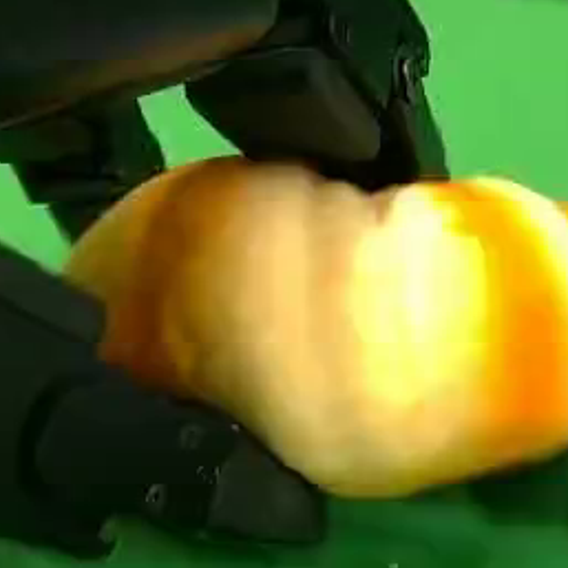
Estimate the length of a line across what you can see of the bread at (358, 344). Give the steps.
True span ≈ 4.4 cm
Opposite edges: (346, 497), (370, 193)
Apparent span = √((370 - 346)² + (497 - 193)²) = 305 px
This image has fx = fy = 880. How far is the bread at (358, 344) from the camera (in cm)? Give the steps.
Depth = focal length × true span / apparent span = 880 × 4.4 / 305 = 12.7 cm
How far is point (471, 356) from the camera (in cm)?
12.0
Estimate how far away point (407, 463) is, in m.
0.121
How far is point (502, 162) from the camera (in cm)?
25.1
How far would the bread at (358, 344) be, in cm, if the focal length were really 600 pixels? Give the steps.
Depth = focal length × true span / apparent span = 600 × 4.4 / 305 = 8.7 cm
